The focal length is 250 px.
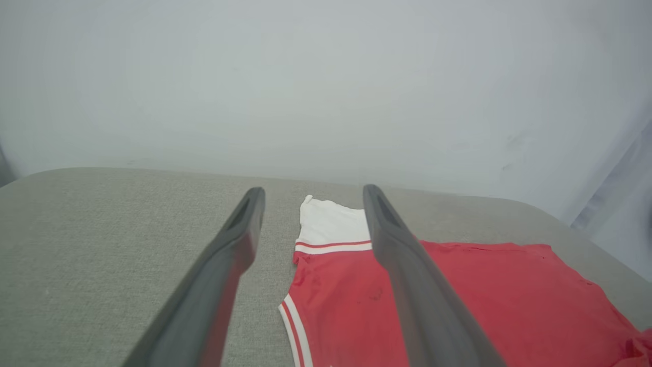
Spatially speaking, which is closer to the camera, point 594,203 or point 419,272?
point 419,272

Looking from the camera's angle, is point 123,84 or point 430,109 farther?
point 430,109

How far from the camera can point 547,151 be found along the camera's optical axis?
82.8cm

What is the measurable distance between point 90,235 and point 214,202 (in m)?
0.15

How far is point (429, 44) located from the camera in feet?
1.96

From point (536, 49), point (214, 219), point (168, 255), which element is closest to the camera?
point (168, 255)

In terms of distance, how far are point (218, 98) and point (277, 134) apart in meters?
0.16

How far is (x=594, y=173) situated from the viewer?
36.34 inches

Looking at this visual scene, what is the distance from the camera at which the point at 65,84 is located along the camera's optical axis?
1.718ft

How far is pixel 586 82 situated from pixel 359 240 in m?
0.91

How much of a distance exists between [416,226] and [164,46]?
61.8 cm

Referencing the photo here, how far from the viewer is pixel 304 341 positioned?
8.57 inches

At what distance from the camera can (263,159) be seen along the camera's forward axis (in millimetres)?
671

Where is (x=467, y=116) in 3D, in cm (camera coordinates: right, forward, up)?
(40.6, 71.1, 16.4)

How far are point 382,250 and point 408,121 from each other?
26.08 inches

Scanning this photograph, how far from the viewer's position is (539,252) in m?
0.41

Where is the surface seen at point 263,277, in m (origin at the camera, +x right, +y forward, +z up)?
(-0.068, 0.270, -0.112)

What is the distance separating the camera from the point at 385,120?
67.4 centimetres

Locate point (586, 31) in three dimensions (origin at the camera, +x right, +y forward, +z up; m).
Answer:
(0.718, 0.646, 0.394)

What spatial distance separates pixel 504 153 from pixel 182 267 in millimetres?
921

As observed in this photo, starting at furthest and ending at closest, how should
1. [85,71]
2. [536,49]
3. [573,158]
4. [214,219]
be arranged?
[573,158] > [536,49] > [85,71] > [214,219]

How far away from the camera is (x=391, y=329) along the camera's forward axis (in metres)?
0.24

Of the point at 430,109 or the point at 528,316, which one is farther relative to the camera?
the point at 430,109
